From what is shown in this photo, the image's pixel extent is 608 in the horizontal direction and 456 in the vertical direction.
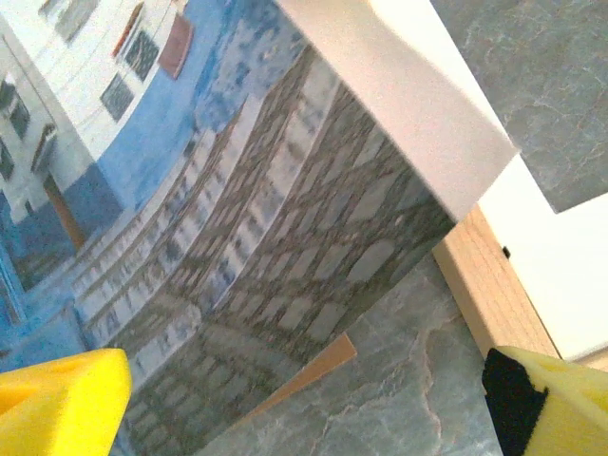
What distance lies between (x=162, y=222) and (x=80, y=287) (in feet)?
0.179

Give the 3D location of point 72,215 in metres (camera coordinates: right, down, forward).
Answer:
(-0.115, -0.007, 0.189)

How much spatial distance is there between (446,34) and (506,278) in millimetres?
114

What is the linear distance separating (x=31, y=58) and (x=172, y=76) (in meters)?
0.099

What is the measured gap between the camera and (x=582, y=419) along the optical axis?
0.201 feet

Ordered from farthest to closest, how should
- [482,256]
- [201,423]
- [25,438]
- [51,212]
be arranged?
[51,212], [201,423], [482,256], [25,438]

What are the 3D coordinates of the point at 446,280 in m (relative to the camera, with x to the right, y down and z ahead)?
(0.064, 0.022, 0.161)

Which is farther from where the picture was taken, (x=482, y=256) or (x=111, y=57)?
(x=111, y=57)

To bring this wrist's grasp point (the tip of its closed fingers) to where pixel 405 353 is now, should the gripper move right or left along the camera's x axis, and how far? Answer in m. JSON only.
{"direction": "right", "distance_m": 0.044}

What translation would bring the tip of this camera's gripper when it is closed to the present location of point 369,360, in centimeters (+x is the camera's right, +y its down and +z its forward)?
(2.9, 2.2, 6.8)

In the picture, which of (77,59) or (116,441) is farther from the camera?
(77,59)

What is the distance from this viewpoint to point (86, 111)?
0.637 ft

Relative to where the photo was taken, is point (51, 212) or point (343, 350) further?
point (51, 212)

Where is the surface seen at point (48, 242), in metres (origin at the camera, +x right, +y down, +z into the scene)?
(-0.128, 0.007, 0.189)

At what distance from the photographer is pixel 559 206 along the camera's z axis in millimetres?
163

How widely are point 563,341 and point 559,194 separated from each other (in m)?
0.064

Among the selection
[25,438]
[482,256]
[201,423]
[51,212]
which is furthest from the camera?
[51,212]

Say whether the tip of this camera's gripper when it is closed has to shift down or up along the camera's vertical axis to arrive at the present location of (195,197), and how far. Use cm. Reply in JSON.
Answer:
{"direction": "up", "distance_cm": 4.9}

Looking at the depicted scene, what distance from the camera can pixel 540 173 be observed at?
0.542ft

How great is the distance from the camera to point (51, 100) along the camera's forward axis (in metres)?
0.202

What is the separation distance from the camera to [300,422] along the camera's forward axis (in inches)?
6.36

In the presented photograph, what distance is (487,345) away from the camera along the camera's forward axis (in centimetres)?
14.4

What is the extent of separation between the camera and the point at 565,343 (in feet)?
0.463

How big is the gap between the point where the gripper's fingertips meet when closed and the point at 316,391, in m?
0.078

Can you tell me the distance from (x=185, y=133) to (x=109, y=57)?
67 millimetres

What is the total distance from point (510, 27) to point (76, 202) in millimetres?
232

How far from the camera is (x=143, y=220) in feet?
0.579
